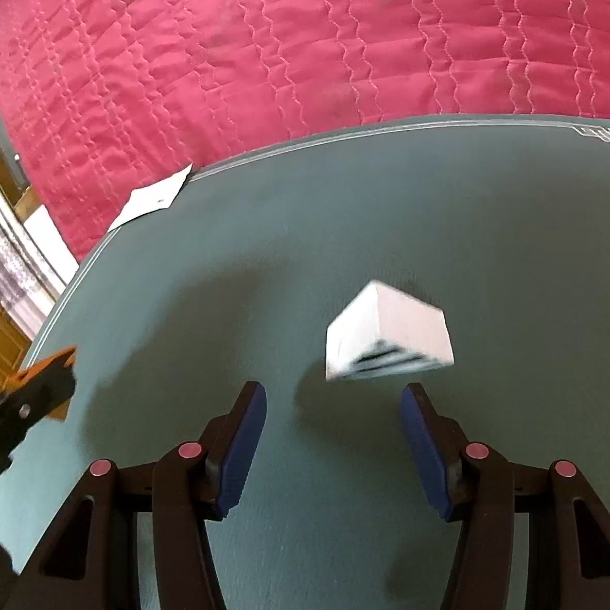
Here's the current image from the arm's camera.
### What's the minimum gripper opening that fits around the white cube at (386, 332) in cm?
4 cm

### The length of the white cube at (386, 332) is what in cm?
6 cm

### Compute the depth of the red quilted cover at (125, 69) in camera coordinates. Answer in cm.
31 cm

